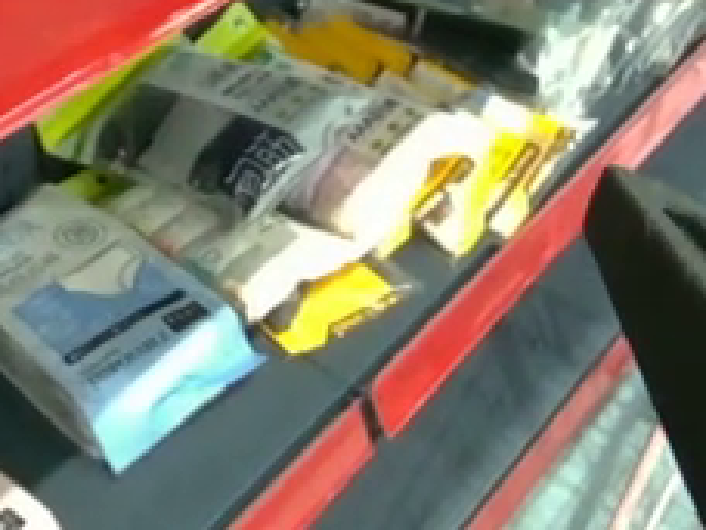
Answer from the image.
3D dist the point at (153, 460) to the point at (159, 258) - 13.3 centimeters
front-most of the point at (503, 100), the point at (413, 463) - the point at (503, 100)
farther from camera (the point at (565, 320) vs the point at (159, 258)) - the point at (565, 320)
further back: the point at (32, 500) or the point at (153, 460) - the point at (153, 460)
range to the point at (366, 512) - 104.0 centimeters
